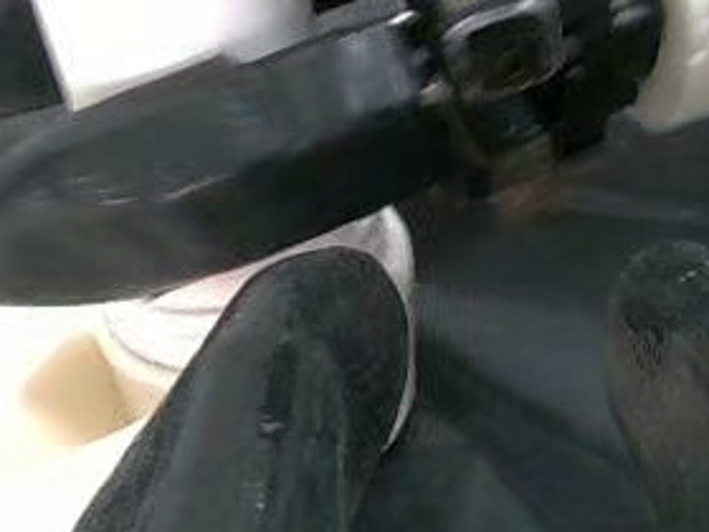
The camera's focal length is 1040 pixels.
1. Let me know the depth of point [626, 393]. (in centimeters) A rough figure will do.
Estimated at 10 cm.
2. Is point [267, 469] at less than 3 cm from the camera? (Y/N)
N
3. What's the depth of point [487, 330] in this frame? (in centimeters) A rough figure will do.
Roughly 24 cm.
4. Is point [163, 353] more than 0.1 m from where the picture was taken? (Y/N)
Y
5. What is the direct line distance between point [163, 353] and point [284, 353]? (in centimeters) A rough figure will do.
Estimated: 8 cm.
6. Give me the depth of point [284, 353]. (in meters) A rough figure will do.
The camera is 0.08 m from point [284, 353].
